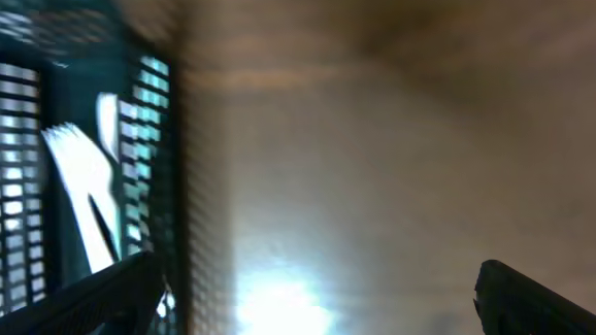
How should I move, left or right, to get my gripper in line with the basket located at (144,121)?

I'd say left.

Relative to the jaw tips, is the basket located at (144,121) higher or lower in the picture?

The basket located at (144,121) is higher in the picture.

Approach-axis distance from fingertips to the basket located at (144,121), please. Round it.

Around 17 centimetres forward.

